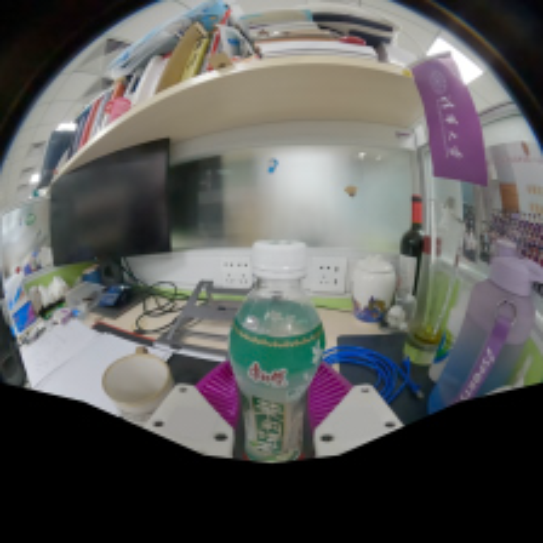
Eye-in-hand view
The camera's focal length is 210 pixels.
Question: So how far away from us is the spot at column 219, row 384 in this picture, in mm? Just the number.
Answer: 102

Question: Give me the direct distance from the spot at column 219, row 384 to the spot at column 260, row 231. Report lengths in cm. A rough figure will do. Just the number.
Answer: 51

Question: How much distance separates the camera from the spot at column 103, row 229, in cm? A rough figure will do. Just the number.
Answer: 49

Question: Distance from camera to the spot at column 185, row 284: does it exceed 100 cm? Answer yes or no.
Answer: no

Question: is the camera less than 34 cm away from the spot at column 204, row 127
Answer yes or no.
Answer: no

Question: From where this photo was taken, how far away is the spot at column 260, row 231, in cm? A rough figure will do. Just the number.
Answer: 58

